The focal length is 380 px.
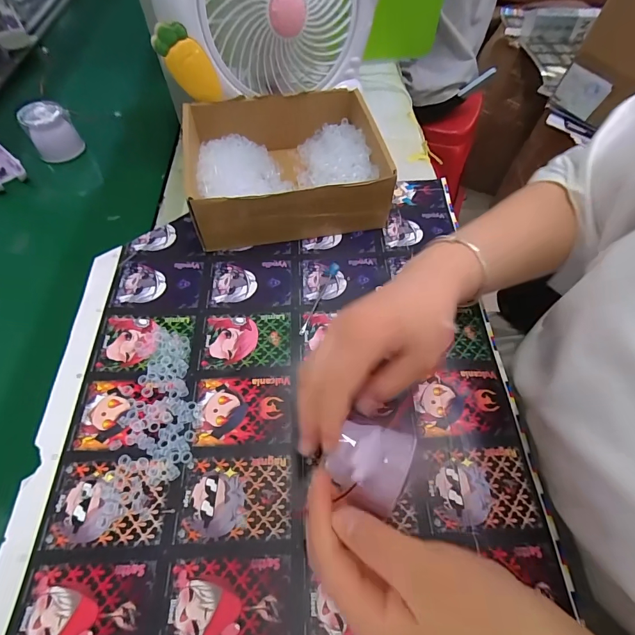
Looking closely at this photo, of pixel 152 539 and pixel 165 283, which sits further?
pixel 165 283

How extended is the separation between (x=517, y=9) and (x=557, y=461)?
1584 millimetres

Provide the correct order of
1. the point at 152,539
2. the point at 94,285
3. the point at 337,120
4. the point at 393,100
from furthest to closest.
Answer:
the point at 393,100 → the point at 337,120 → the point at 94,285 → the point at 152,539

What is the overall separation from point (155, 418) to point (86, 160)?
434 mm

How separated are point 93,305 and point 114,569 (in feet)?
0.73

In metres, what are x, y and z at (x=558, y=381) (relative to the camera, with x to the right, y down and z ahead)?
(0.166, 0.044, 0.259)

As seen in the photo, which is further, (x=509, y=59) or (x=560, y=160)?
(x=509, y=59)

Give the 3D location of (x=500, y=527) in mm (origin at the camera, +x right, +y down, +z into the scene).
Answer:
(131, 150, 269)

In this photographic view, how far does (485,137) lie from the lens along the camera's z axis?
4.239 feet

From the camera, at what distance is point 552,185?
0.33 metres

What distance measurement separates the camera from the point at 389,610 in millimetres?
180

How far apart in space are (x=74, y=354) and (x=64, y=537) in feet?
0.47

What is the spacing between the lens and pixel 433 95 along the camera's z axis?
0.91 meters

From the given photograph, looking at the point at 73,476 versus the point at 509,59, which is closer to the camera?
the point at 73,476

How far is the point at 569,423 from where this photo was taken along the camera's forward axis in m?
0.24

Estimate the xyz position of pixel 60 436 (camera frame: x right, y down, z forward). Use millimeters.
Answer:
(-205, 95, 300)

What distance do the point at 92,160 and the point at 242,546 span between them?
554mm

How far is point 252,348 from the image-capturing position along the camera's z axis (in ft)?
1.14

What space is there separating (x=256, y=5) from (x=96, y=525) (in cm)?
50.8

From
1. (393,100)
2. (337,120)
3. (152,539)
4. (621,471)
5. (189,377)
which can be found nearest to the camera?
(621,471)

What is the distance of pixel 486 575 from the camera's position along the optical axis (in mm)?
184

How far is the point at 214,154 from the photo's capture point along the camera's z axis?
1.431ft

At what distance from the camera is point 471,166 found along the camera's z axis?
1385 millimetres
